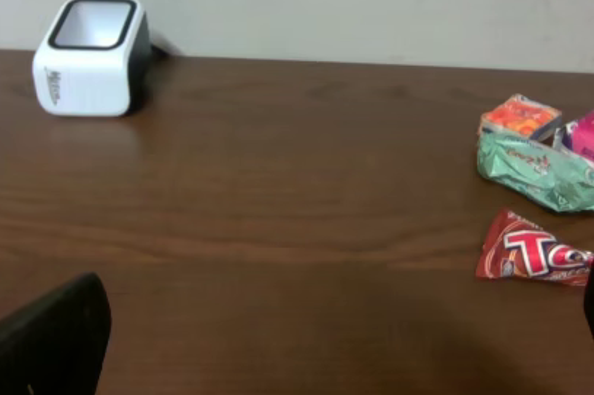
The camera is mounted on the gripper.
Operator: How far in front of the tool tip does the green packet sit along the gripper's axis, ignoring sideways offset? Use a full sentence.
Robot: Ignoring sideways offset, the green packet is ahead of the fingertips along the gripper's axis by 26.0 centimeters.
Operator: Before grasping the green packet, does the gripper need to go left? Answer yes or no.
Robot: No.
